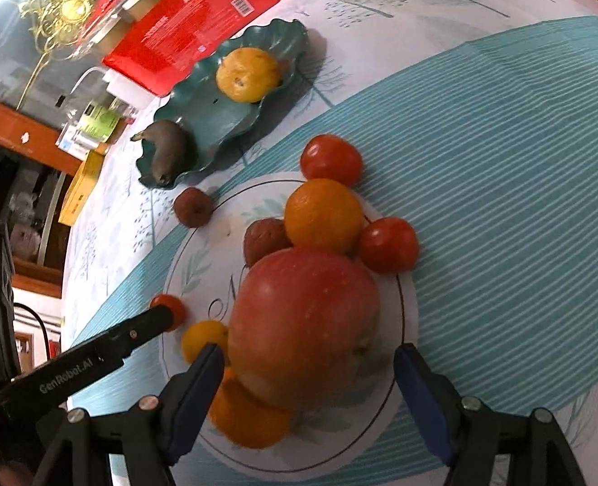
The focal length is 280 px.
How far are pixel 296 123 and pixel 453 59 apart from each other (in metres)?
0.134

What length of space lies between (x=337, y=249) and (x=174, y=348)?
159mm

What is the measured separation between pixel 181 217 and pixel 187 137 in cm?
12.1

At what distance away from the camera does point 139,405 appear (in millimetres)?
65

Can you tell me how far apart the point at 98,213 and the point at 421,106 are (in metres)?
0.527

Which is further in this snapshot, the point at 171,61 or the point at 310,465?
the point at 171,61

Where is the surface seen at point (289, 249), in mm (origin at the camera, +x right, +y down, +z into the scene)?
(-3, 2, 104)

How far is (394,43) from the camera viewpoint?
18.1 centimetres

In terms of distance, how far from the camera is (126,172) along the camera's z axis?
0.382 meters

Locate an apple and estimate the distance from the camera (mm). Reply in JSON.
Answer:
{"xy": [303, 323], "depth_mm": 82}

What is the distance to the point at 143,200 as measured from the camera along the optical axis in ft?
0.993

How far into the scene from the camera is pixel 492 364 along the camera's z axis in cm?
9.2

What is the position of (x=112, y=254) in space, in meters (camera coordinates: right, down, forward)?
(-0.252, 0.009, 0.314)

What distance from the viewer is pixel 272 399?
8.8 cm

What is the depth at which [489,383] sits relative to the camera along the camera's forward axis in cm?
8.9

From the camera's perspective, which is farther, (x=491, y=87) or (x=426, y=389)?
(x=491, y=87)

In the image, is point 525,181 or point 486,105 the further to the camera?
point 486,105

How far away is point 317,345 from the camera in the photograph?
0.265 ft
